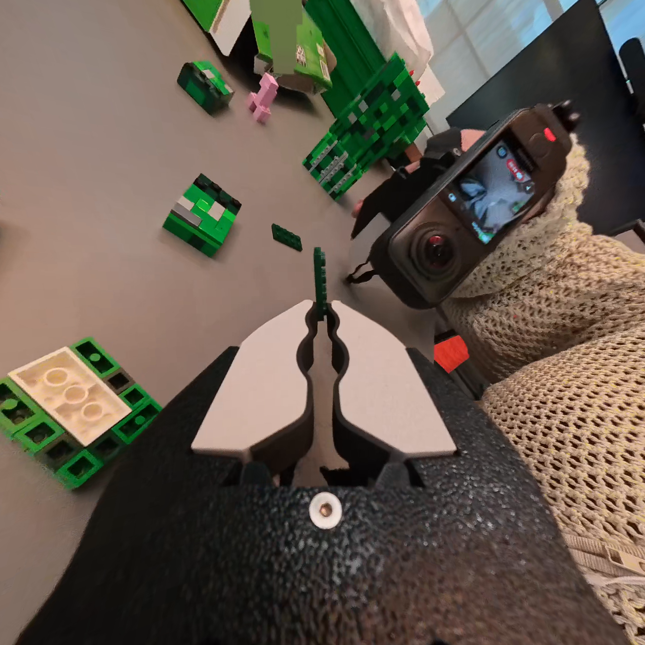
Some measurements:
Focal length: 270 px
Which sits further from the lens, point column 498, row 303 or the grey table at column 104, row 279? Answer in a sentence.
Of the grey table at column 104, row 279 and point column 498, row 303, the one sitting further away is point column 498, row 303.

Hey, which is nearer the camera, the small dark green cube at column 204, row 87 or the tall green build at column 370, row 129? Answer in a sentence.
Between the tall green build at column 370, row 129 and the small dark green cube at column 204, row 87, the nearer to the camera turns out to be the small dark green cube.

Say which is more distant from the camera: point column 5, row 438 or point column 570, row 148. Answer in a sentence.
Between point column 5, row 438 and point column 570, row 148, the greater distance from the camera belongs to point column 570, row 148.

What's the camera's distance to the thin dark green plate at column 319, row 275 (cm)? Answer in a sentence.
From the look of it, the thin dark green plate at column 319, row 275 is 12.2cm from the camera.

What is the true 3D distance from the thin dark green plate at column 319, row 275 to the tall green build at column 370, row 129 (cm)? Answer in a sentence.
Taking depth into account, the thin dark green plate at column 319, row 275 and the tall green build at column 370, row 129 are 30.0cm apart.

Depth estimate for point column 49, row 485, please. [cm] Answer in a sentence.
The distance from the camera to point column 49, row 485 is 9.0cm.

